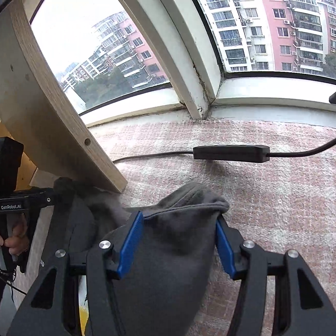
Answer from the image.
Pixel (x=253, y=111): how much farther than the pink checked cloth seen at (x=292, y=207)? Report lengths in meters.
0.066
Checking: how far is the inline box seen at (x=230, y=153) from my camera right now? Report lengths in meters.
0.126
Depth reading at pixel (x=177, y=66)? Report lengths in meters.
0.125
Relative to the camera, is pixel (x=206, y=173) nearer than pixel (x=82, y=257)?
nope
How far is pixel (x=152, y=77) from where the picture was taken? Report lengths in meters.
0.239
